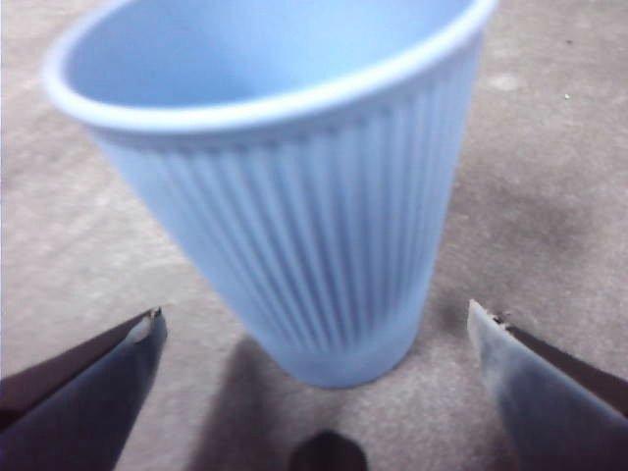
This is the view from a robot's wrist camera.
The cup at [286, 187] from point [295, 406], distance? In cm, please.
9.5 cm
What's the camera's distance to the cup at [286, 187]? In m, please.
0.068 m
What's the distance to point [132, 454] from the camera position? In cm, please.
13.8 cm
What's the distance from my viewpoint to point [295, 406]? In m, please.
0.140 m
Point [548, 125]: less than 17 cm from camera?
Nope
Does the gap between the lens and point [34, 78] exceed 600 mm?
Nope
